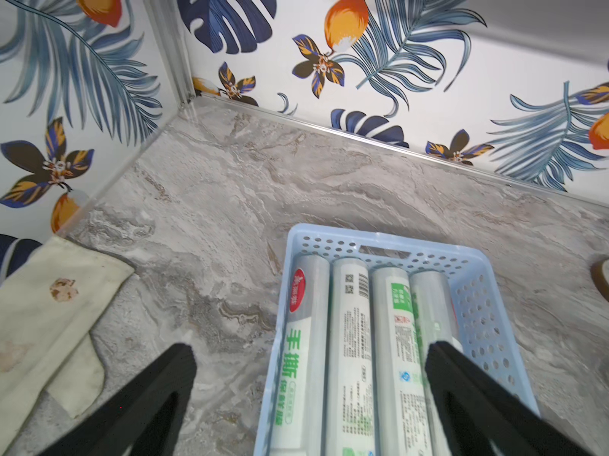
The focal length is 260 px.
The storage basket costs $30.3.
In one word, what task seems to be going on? Organizing
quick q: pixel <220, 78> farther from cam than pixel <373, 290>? yes
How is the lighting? Bright and even
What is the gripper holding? Nothing visible
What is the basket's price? $30.3
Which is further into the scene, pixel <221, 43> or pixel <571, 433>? Pixel <221, 43> is the more distant one.
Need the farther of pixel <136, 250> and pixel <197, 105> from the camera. Pixel <197, 105> is more distant.
